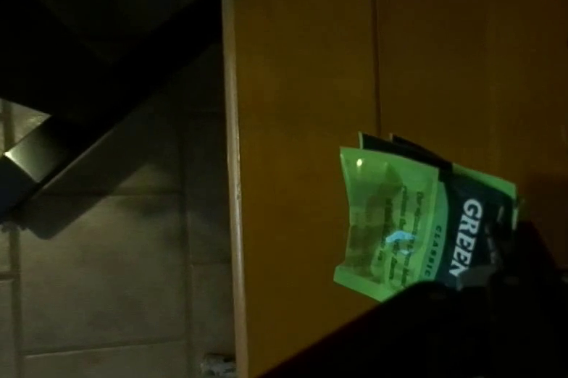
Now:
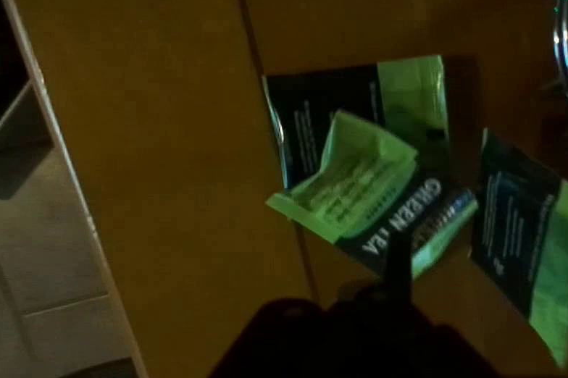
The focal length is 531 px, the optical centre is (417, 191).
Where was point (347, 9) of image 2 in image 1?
[443, 73]
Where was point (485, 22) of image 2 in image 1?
[536, 98]
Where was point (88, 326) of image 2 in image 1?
[83, 377]
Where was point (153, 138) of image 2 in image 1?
[296, 137]
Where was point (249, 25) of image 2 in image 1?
[377, 73]
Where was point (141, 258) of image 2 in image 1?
[266, 223]
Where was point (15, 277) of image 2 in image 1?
[30, 316]
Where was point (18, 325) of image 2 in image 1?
[17, 365]
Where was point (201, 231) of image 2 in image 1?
[313, 211]
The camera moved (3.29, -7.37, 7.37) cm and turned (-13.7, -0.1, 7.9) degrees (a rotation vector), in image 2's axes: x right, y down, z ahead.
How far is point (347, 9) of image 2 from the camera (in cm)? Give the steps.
In image 1: (443, 73)
Lens distortion: small
Without the rotation = (443, 73) rotated by (13.7, 0.1, -7.9) degrees = (419, -73)
Parallax in y = -73 − 9 = -82 px
Pixels from centre = -73 − 191 = -264 px
Depth = (focal length × move down − pixels from centre × move ahead) ÷ parallax = (531 × (-7.37) − (-264) × 7.37) ÷ (-82) = (-3913.47 − (-1945.68)) ÷ (-82) = -1967.79 ÷ (-82) = 24.0 cm
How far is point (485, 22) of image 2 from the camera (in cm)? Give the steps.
In image 1: (536, 98)
Lens distortion: small
Without the rotation = (536, 98) rotated by (13.7, 0.1, -7.9) degrees = (522, -58)
Parallax in y = -58 − 22 = -80 px
Pixels from centre = -58 − 191 = -249 px
Depth = (focal length × move down − pixels from centre × move ahead) ÷ parallax = (531 × (-7.37) − (-249) × 7.37) ÷ (-80) = (-3913.47 − (-1835.13)) ÷ (-80) = -2078.34 ÷ (-80) = 26.0 cm
